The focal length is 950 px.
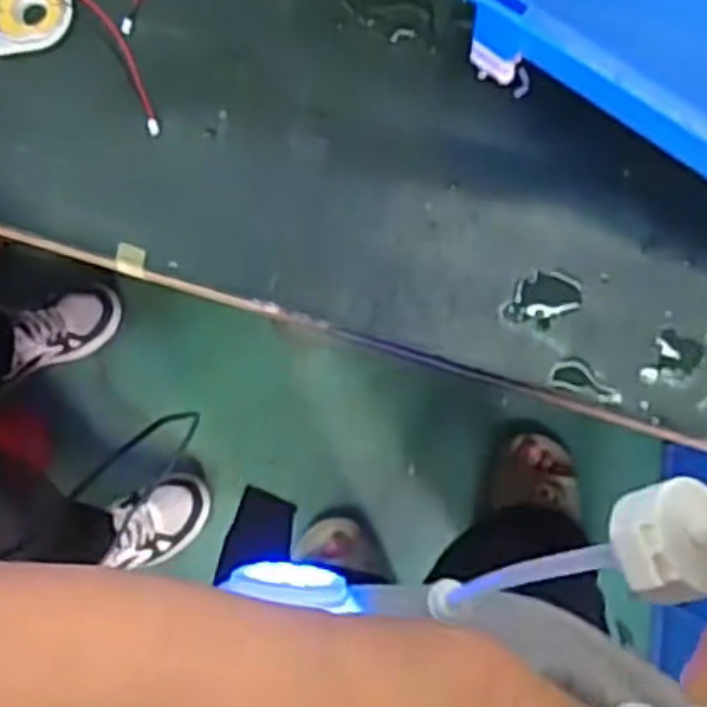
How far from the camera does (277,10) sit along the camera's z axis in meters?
0.55

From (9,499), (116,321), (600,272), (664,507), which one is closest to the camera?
(664,507)

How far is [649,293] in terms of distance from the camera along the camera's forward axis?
52.6 centimetres

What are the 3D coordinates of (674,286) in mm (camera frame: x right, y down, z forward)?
(177, -38, 527)

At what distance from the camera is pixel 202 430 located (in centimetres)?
127.7

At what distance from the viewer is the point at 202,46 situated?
55.0 centimetres

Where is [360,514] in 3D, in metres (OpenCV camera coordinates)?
(0.009, 0.217, 1.305)

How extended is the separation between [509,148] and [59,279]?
864 mm

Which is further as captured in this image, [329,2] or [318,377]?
[318,377]

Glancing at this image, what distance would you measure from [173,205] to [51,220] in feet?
0.23

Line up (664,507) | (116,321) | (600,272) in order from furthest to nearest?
(116,321), (600,272), (664,507)

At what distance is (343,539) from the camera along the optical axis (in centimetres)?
127.2

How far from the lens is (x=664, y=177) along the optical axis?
0.53 m

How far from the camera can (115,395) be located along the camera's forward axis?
50.91 inches

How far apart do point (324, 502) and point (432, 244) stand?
86.3 cm

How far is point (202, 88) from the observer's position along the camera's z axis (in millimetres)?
548

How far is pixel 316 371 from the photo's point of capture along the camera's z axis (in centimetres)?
132.0

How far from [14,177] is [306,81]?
18.0 centimetres

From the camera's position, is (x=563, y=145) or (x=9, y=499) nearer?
(x=563, y=145)

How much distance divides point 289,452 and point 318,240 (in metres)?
0.82

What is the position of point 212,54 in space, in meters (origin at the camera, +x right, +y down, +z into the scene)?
(-0.084, -0.178, 0.549)

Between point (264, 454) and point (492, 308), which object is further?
point (264, 454)
